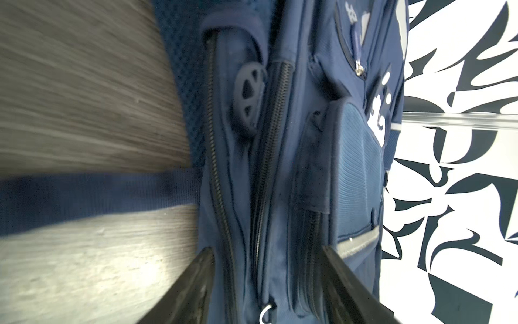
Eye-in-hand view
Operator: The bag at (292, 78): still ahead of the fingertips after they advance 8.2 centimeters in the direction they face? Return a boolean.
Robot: false
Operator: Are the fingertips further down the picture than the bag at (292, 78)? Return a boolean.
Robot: true
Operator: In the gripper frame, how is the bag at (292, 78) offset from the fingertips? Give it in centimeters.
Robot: right 1.7, up 7.8, forward 4.7
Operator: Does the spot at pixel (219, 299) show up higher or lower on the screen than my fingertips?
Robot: lower
